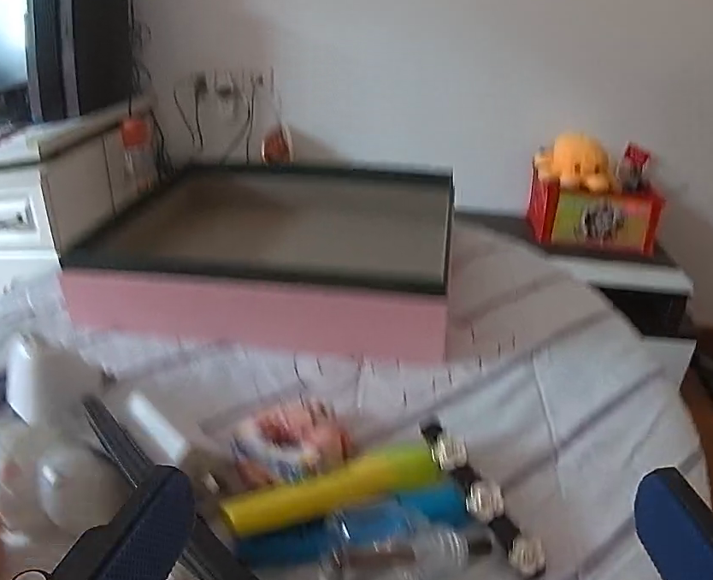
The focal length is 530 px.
The camera sees pixel [191, 15] at a depth of 1314 mm.
Of pixel [21, 220] and pixel [340, 26], the more remote from the camera is pixel [340, 26].
The nearer to the camera, of pixel [207, 579] and pixel [287, 67], is pixel [207, 579].
In camera coordinates, pixel [354, 398] has a depth of 302 mm.
The distance separating pixel [191, 15] and pixel [207, 579] is roughly 1513 mm.
From the viewpoint of this photo, pixel [619, 307] is 1183 mm away.
A string stretched from pixel [619, 307] to pixel [21, 220] would measure 1451 mm.
distance from pixel [340, 26] to pixel [354, 398] is roughly 1253 mm
